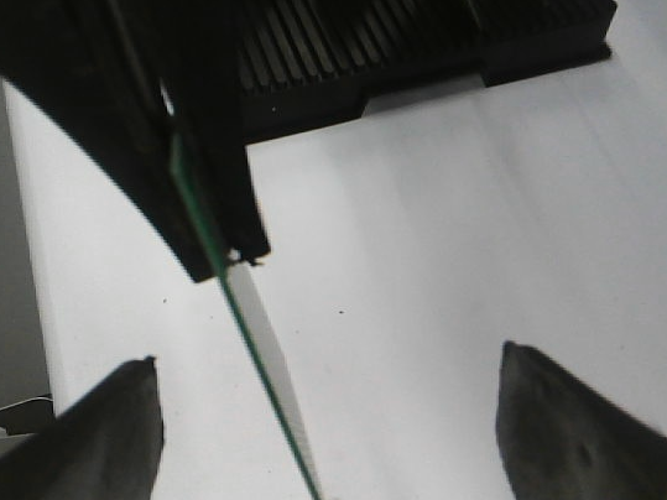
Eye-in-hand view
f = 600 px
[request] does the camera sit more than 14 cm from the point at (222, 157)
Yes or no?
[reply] no
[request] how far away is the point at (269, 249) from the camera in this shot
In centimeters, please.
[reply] 12.1 cm
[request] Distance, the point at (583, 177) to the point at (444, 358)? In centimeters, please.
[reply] 13.8 cm
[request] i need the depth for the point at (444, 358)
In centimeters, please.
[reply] 30.3 cm
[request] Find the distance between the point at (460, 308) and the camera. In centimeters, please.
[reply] 31.4 cm
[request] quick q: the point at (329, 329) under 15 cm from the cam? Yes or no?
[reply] no
